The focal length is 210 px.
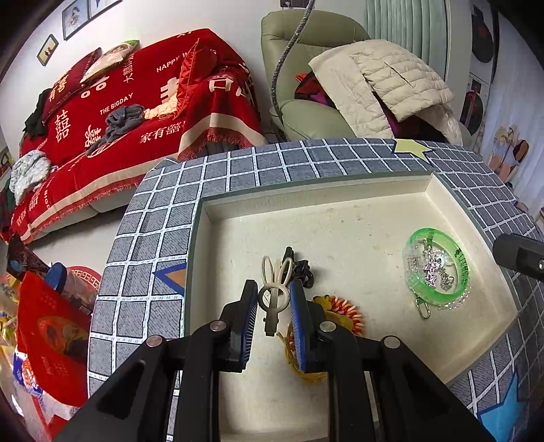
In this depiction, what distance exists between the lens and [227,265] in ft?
0.612

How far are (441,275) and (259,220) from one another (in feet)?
0.649

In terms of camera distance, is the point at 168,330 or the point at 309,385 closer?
the point at 309,385

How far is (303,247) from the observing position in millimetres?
193

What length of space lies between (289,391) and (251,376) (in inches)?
1.14

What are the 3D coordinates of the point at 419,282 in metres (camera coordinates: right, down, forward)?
(0.115, 0.040, 0.135)

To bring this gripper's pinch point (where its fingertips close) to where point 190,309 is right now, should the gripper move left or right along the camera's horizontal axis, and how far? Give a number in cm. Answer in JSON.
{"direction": "left", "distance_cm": 5.9}

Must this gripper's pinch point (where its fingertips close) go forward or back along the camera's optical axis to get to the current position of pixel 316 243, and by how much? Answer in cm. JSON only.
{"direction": "forward", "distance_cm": 6.4}

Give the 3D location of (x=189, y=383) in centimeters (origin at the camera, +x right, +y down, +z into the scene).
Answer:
(-2.4, 4.2, 4.4)

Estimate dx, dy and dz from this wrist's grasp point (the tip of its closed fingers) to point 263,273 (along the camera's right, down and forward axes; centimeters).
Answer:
(-0.9, -0.1, 4.0)

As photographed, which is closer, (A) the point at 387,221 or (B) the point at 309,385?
(B) the point at 309,385

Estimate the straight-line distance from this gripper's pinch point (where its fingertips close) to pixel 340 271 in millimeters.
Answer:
71

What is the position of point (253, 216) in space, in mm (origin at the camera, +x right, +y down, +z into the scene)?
(-23, -17, 222)

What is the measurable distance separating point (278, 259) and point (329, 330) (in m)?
0.113

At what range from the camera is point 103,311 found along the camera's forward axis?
153mm

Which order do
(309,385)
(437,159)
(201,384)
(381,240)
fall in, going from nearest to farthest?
(201,384) → (309,385) → (381,240) → (437,159)

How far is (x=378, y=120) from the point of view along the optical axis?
18.86 inches

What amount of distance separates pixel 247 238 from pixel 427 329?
0.620 feet

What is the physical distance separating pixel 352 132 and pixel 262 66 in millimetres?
1125

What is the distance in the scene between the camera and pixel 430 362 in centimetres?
10.9

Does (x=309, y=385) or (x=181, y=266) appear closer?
(x=309, y=385)

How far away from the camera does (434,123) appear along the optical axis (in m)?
0.491

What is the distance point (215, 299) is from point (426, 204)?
0.270m

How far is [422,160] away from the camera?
0.959 ft

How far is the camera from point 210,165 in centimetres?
30.4

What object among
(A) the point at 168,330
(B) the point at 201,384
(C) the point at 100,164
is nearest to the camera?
(B) the point at 201,384

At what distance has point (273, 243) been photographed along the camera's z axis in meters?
0.198
